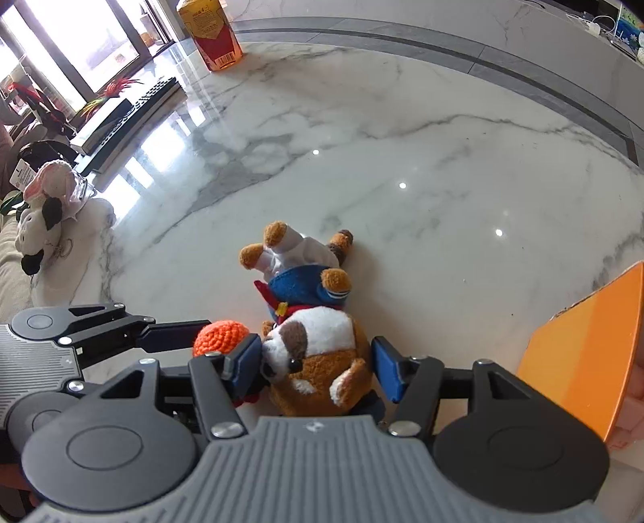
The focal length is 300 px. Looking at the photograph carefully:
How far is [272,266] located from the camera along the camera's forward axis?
182mm

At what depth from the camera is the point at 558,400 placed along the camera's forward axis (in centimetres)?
9.1

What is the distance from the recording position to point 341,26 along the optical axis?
3.972 ft

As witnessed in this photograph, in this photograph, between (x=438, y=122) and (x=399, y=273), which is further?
(x=438, y=122)

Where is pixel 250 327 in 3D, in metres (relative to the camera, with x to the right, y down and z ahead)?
(-0.049, 0.041, 0.214)

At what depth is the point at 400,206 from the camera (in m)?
0.228

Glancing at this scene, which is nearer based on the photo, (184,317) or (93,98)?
(184,317)

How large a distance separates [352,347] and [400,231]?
11.9 centimetres

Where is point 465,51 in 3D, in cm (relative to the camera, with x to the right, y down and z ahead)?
(65.1, -97.0, 95.0)

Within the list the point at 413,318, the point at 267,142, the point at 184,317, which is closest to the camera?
the point at 413,318

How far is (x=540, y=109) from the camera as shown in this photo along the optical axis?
24.5 centimetres

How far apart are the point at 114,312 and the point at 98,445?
15.0cm

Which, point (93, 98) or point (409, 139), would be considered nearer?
point (409, 139)

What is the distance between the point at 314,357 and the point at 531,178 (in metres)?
0.244

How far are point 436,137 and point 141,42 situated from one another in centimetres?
272.4

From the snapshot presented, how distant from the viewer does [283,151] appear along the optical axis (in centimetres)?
28.0

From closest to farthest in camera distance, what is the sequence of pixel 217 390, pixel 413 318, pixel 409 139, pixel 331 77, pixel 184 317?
pixel 217 390 < pixel 413 318 < pixel 184 317 < pixel 409 139 < pixel 331 77

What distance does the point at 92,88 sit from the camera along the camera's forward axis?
1.532 metres

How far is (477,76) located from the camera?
0.866 meters

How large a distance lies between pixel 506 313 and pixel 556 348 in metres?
0.060

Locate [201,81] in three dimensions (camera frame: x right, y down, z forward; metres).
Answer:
(-0.193, -0.314, 0.402)

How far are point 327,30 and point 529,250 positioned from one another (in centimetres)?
161.5

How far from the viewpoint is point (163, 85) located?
38.6cm
